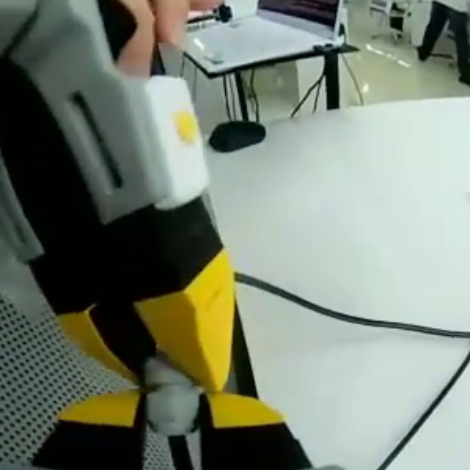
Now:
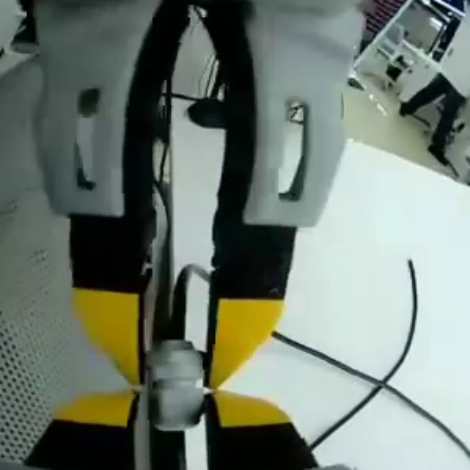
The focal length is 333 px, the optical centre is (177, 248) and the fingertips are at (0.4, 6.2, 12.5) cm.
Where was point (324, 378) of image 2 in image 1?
[421, 349]
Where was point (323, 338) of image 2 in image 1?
[406, 311]
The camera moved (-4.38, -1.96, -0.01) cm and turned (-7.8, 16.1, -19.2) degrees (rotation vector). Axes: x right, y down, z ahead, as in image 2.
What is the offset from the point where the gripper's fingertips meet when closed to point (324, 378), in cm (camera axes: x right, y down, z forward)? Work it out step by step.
In image 1: (421, 349)
Lens distortion: too large to triangulate
Depth by eye: about 30.7 cm
Right of the camera: about 15.5 cm
Down from the camera: about 13.7 cm
Offset = (right, down, depth) - fingertips = (15.5, 13.7, 30.7) - (0.4, 6.2, 12.5) = (15.1, 7.5, 18.2) cm
Between the fingers? no
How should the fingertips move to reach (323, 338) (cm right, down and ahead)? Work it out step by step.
In image 1: (406, 311)
Lens distortion: too large to triangulate
Depth by eye: about 33.5 cm
Right of the camera: about 16.2 cm
Down from the camera: about 10.1 cm
Offset = (right, down, depth) - fingertips = (16.2, 10.1, 33.5) - (0.4, 6.2, 12.5) = (15.8, 3.9, 21.0) cm
Between the fingers? no
